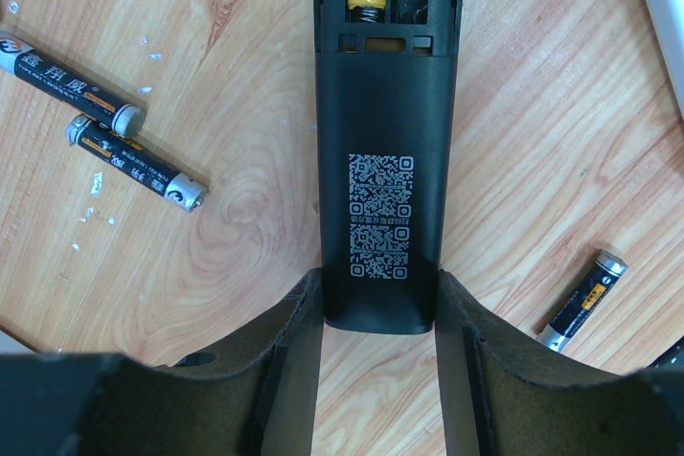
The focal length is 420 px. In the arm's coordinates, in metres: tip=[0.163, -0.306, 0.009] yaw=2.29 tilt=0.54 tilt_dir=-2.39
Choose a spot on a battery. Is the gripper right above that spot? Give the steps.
Battery: at (6, 51)
Spot straight below the gripper: (380, 278)
Offset right in the picture ~ -0.106 m
Offset up in the picture ~ 0.074 m
Picture right, in the arm's axes = (cos(yaw), sin(yaw)) = (cos(2.29), sin(2.29)) = (-0.659, 0.752)
Picture up, in the arm's axes = (-sin(yaw), cos(yaw)) = (-0.752, -0.659)
Move = offset right * picture right + offset up * picture up = -0.106 * (-0.659, 0.752) + 0.074 * (-0.752, -0.659) = (0.014, -0.128) m
New position = tip + move = (0.163, -0.306) + (0.014, -0.128) = (0.177, -0.434) m
Distance to move = sqrt(0.014**2 + (-0.128)**2) = 0.129 m
Lined up (within 0.02 m)? 0.129 >= 0.02, so no
